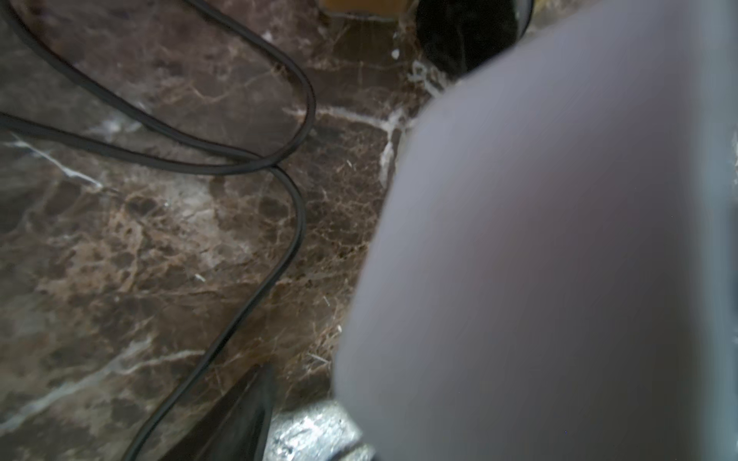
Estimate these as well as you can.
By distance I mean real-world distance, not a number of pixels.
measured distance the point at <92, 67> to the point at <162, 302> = 7 centimetres
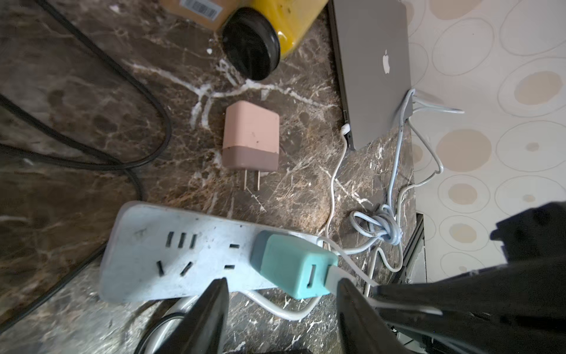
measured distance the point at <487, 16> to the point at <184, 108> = 63 centimetres
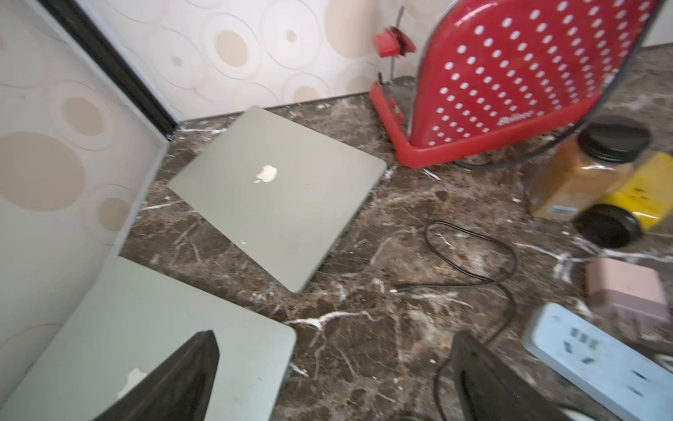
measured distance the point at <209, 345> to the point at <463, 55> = 28 centimetres
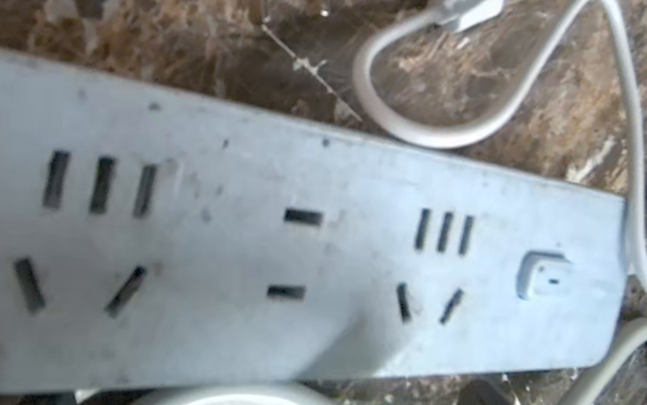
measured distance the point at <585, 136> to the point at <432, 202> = 10 centimetres
